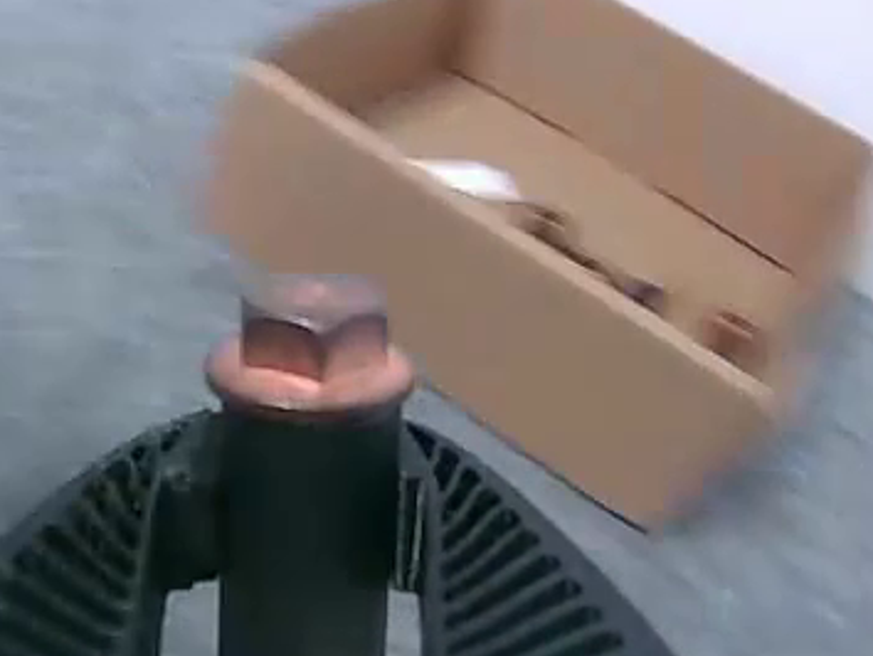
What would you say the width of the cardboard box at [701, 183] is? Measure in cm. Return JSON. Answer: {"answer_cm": 19.2}
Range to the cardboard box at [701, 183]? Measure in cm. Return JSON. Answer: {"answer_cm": 47.6}
